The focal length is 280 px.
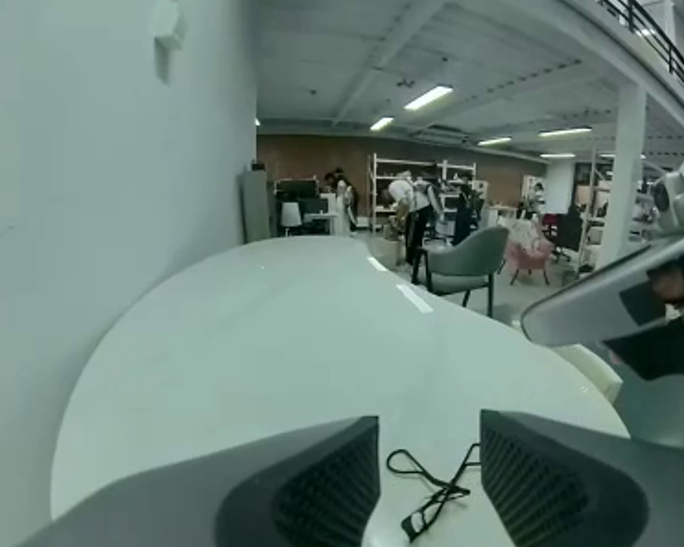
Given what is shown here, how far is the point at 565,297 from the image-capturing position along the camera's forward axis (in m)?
0.11

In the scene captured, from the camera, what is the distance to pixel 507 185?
4.91 metres

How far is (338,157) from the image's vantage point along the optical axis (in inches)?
214.39

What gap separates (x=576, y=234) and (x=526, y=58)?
9.512 ft

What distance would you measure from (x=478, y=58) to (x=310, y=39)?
77.44 inches

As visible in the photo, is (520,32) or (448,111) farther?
(448,111)

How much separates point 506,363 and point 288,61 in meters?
4.15

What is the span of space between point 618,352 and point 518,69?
4.21 metres

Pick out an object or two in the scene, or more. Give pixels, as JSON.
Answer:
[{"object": "cord", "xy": [437, 483]}]

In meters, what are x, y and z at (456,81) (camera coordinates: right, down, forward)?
(1.512, -2.901, 3.445)

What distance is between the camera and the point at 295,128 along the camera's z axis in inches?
208.58

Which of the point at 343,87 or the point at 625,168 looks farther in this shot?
the point at 343,87

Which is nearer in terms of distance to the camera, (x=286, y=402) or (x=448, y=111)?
(x=286, y=402)

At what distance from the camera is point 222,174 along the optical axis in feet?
4.20

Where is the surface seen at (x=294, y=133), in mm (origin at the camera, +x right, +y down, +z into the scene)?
(-1028, -2698, 5324)

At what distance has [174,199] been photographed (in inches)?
29.54

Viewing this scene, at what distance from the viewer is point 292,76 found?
3704 millimetres

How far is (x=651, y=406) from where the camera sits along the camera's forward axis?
802 millimetres
